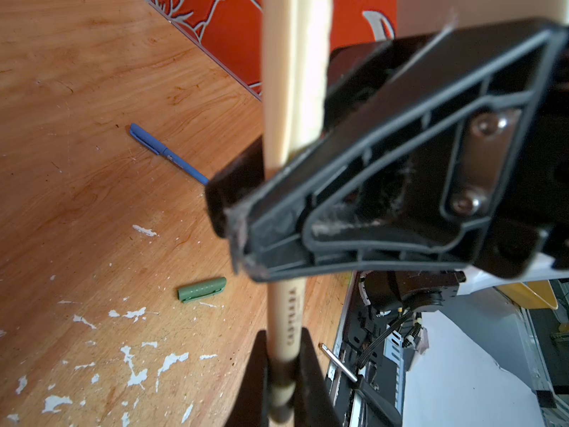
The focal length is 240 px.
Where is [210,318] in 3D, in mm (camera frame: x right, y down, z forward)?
(-88, 116, 286)

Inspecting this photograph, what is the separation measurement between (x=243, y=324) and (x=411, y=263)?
0.273 metres

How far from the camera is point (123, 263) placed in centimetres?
26.7

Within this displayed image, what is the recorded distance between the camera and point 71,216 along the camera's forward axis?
0.859ft

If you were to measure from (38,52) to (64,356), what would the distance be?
389 mm

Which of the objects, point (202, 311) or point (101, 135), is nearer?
point (202, 311)

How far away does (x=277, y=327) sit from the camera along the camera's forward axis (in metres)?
0.070

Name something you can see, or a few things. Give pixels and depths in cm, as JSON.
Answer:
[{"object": "blue pen", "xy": [167, 153], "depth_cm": 34.8}, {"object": "green pen cap", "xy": [202, 289], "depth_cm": 28.5}]

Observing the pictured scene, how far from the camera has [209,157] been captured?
1.296ft

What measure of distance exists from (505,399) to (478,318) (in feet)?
0.456

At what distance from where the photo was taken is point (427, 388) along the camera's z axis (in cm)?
39.8

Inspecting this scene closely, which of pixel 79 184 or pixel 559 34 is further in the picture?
pixel 79 184

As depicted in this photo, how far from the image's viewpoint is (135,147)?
338mm

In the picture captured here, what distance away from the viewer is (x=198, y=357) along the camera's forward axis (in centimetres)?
26.4

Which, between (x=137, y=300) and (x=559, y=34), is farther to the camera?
(x=137, y=300)

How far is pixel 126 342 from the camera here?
0.239 meters

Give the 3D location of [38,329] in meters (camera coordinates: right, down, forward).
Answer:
(-0.221, 0.097, 0.212)

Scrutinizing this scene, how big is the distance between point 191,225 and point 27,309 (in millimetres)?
169
